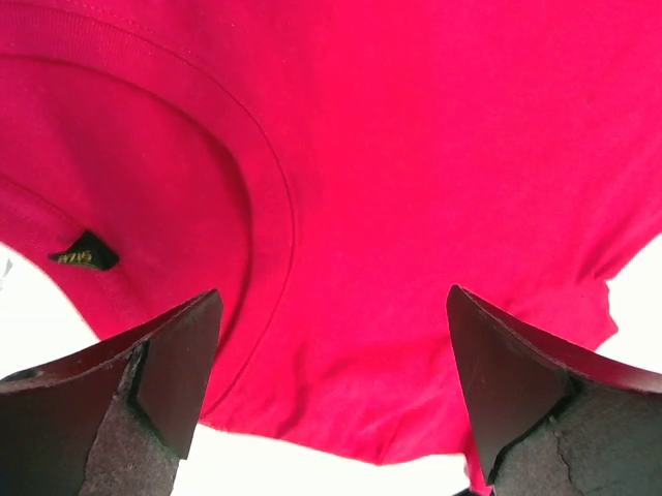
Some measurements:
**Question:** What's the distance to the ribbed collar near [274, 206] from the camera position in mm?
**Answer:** 182

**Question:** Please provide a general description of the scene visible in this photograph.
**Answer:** A bright pinkish-red garment with a rounded neckline lies on a white surface and fills most of the view. A small dark label with light lettering is visible inside the neck at the left. Two dark gripper fingers extend into the image from the lower left and lower right corners.

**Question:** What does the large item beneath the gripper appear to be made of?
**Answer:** It appears to be made of soft knitted fabric.

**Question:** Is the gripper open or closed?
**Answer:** The gripper is open.

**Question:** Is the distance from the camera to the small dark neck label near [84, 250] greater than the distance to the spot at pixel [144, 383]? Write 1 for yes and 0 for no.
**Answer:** 1

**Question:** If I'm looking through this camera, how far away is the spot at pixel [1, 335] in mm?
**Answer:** 159

